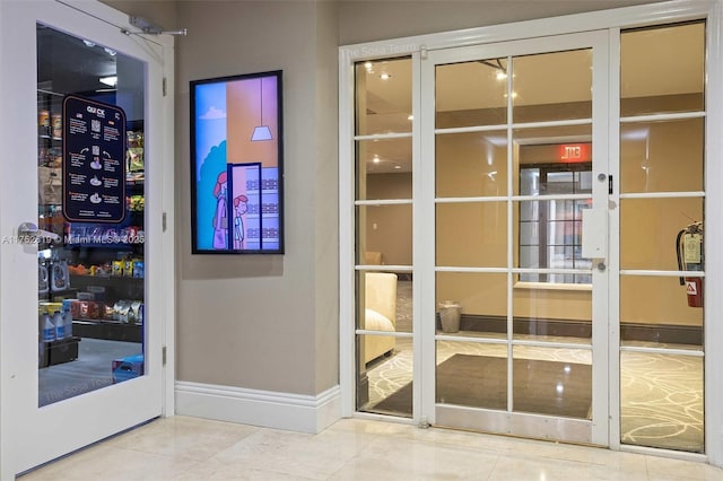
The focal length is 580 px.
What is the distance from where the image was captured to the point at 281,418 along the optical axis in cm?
325

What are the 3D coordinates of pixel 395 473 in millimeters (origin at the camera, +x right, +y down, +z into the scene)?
(157, 1064, 2633)

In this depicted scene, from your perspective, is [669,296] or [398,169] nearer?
[669,296]

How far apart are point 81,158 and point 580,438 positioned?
115 inches

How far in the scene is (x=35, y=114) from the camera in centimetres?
263

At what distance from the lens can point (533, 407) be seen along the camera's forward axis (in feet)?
10.2

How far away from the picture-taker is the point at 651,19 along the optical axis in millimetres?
2801

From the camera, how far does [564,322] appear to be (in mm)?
3029

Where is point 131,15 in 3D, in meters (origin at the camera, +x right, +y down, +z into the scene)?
(-1.27, -1.24, 3.19)

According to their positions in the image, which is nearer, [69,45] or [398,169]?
[69,45]

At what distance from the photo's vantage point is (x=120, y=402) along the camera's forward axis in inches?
123

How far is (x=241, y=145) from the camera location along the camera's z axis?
3334mm

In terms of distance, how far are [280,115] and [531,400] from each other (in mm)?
2082

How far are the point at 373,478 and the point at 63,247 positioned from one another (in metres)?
1.84

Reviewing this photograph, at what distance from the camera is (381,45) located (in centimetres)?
333

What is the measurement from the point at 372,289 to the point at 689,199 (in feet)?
5.68

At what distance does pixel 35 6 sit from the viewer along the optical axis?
262cm

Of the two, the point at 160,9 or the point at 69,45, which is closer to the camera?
the point at 69,45

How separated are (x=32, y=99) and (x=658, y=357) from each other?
319 centimetres

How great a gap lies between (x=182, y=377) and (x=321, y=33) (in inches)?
86.6

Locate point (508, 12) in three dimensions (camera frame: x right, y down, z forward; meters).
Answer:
(0.79, -1.22, 3.08)
